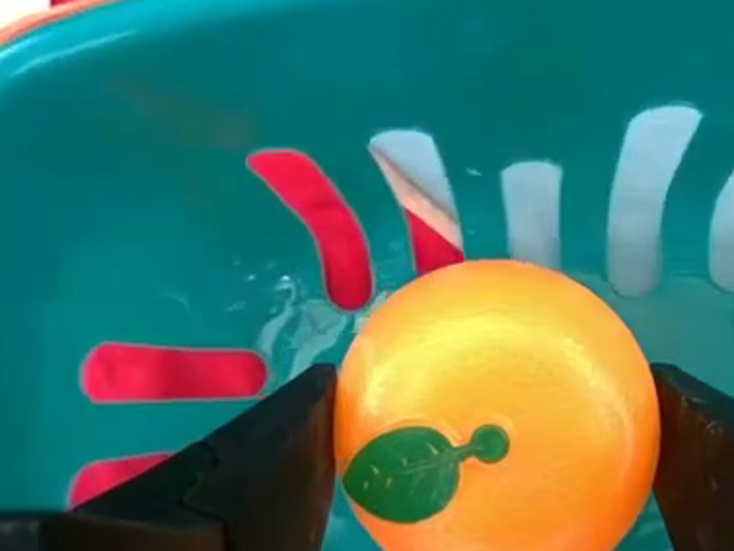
**Question:** From the viewpoint of someone standing in front of the camera but facing away from the lens, on which side, left or right, does the teal tupperware at (715, 115) sit relative to the round orange fruit at (499, 398)?
**Answer:** right

**Question:** To line up the gripper with the teal tupperware at (715, 115), which way, right or left, should the teal tupperware at (715, 115) be moved in the camera's view?
**Answer:** left

